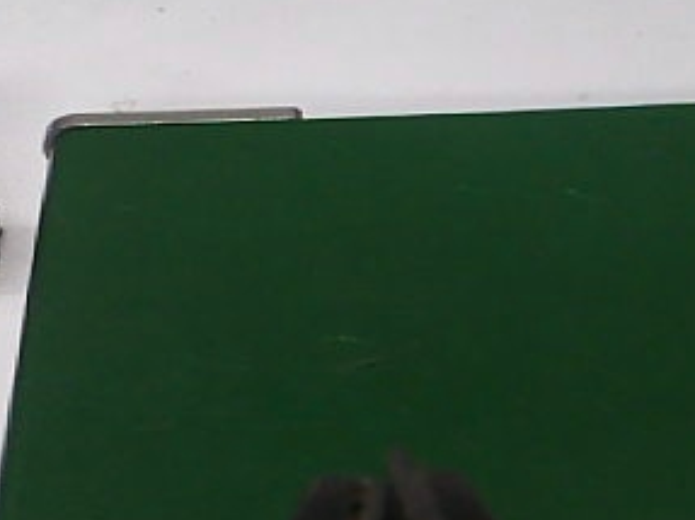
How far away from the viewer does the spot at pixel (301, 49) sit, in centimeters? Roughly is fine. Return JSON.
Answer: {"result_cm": 49}
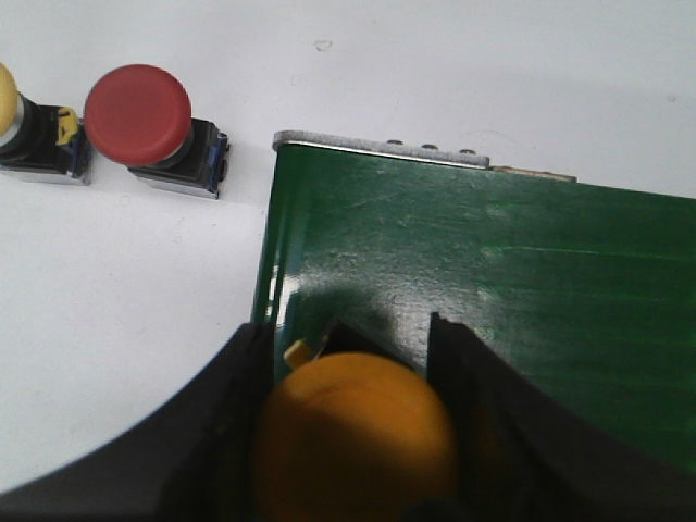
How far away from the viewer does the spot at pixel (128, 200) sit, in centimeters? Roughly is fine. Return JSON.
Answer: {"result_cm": 26}
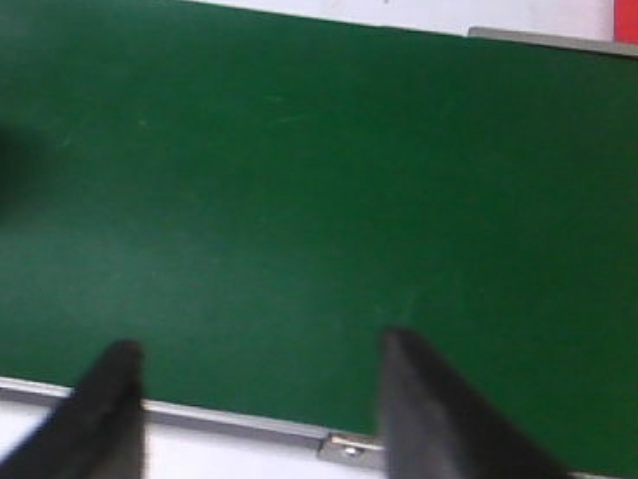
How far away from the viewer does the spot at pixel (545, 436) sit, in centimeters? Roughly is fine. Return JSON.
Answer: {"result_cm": 27}
